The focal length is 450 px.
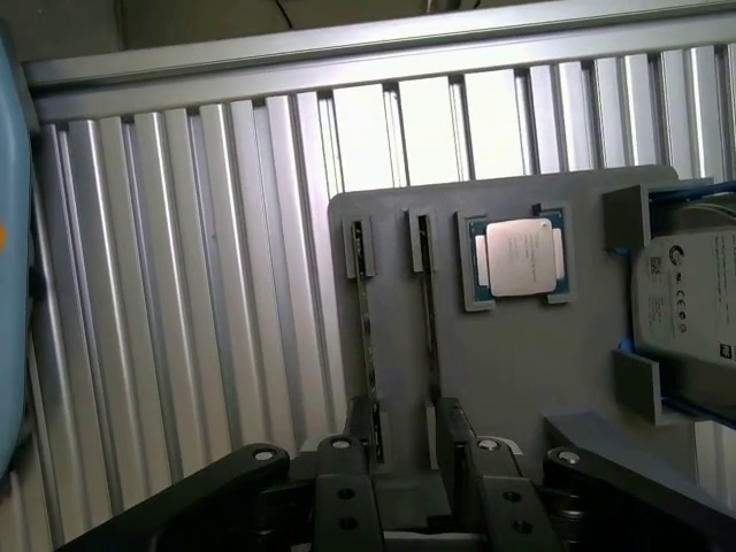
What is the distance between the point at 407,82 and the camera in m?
0.272

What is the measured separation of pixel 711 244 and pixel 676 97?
0.125 meters

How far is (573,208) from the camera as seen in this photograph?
266mm

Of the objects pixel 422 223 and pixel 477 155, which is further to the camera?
pixel 477 155

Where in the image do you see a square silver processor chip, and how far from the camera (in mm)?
(520, 259), 253 mm

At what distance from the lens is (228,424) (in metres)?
0.279

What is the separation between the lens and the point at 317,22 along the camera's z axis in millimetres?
1113

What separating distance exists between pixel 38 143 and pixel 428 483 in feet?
1.033

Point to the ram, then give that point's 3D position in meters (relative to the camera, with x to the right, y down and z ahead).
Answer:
(428, 334), at (0.036, 0.031, 0.265)

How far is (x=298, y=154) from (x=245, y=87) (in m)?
0.052

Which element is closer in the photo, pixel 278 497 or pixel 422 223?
pixel 278 497

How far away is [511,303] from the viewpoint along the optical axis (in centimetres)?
26.8

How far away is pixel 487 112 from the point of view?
0.272 meters

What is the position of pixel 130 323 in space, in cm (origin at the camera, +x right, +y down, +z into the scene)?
(-14.6, 2.6, 27.8)

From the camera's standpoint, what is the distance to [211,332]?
0.914 ft

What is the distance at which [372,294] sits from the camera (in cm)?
26.9

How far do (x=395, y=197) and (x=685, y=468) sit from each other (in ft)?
0.796

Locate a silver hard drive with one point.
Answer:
(690,304)

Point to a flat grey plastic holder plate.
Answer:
[518, 381]

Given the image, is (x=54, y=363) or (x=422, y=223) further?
(x=54, y=363)

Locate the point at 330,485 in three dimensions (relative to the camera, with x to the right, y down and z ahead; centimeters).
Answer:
(-0.7, 4.0, 8.7)
